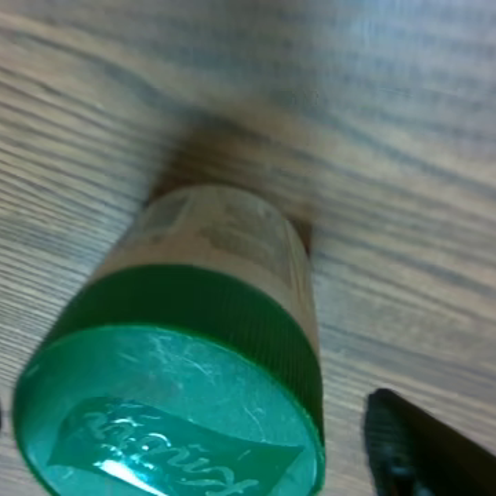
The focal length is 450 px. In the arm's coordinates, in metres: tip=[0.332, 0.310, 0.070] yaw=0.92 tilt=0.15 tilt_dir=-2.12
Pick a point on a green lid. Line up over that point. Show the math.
Green lid: at (167, 405)
Spot straight below the gripper: (188, 410)
Offset right in the picture ≈ -0.002 m
Offset up in the picture ≈ 0.012 m
Picture right, in the arm's axes = (cos(yaw), sin(yaw)) = (cos(0.92), sin(0.92)) = (0.606, 0.796)
Picture up, in the arm's axes = (-sin(yaw), cos(yaw)) = (-0.796, 0.606)
Move = offset right * picture right + offset up * picture up = -0.002 * (0.606, 0.796) + 0.012 * (-0.796, 0.606) = (-0.011, 0.006) m
Goal = tip + move = (0.332, 0.310) + (-0.011, 0.006) = (0.321, 0.316) m
Distance to move = sqrt((-0.011)^2 + 0.006^2) = 0.013 m
Lined up before moving (within 0.02 m)? 0.013 < 0.02, so yes
